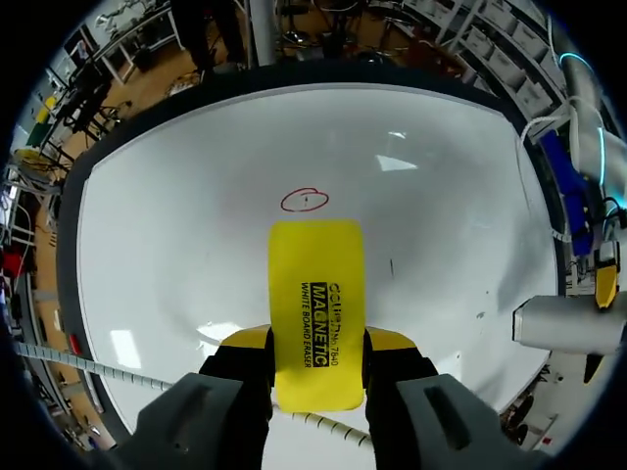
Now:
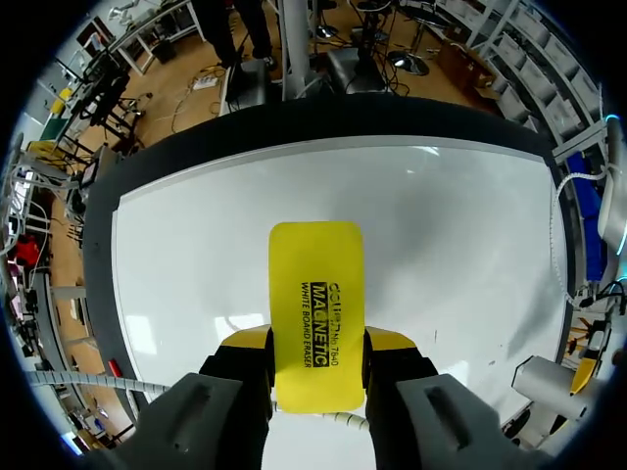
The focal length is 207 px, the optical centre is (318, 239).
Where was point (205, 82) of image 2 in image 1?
[181, 88]
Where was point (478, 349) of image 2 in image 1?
[457, 292]
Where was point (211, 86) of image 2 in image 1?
hidden
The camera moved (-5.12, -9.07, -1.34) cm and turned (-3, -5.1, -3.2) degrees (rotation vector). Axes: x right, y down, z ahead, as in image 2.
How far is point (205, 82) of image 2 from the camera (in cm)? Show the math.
Same point in image 1: (181, 88)
Lens distortion: too large to triangulate
Depth by eye ≈ 110.5 cm
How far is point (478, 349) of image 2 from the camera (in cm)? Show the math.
Same point in image 1: (457, 292)
Lens distortion: too large to triangulate
Depth by eye ≈ 18.6 cm
